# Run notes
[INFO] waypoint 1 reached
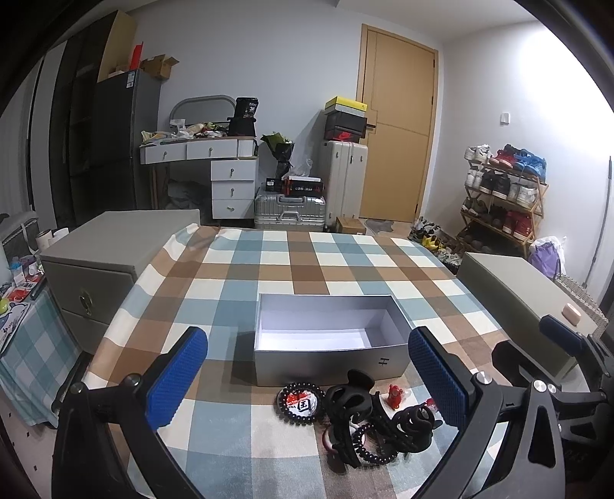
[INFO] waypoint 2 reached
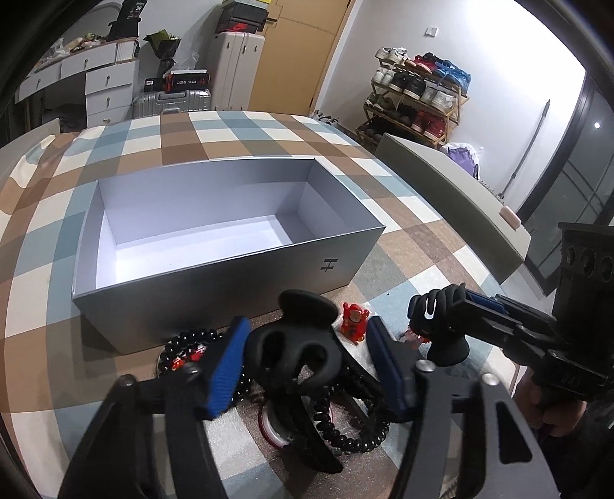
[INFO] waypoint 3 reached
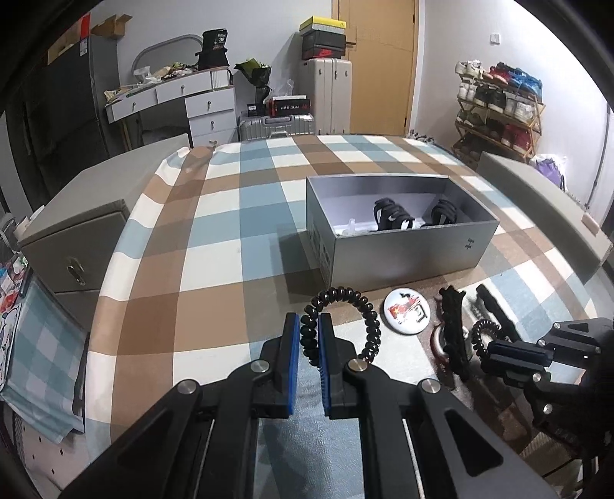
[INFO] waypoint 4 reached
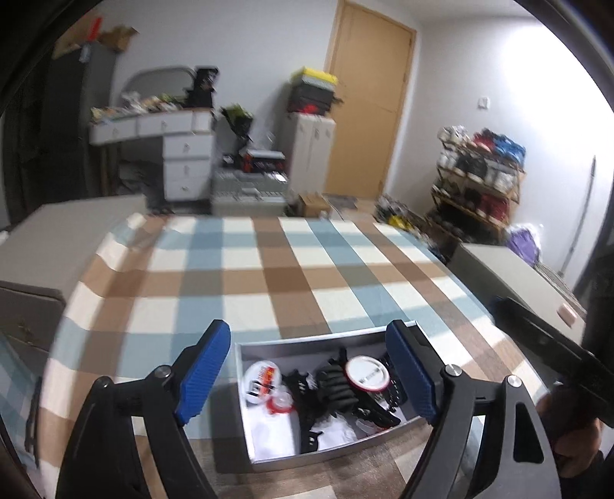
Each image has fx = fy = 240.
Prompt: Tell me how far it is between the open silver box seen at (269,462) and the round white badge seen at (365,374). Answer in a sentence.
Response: From the open silver box seen at (269,462) to the round white badge seen at (365,374) it is 0.11 m.

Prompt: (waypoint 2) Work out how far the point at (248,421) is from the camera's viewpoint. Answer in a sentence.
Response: The point at (248,421) lies at roughly 0.11 m from the camera.

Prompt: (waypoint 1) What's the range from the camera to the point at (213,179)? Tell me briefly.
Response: The point at (213,179) sits 1.58 m from the camera.

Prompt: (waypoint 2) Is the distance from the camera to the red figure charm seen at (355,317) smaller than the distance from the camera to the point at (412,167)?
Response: yes

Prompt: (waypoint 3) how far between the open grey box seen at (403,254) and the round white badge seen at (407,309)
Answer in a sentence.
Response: The vector from the open grey box seen at (403,254) to the round white badge seen at (407,309) has a length of 0.05 m.

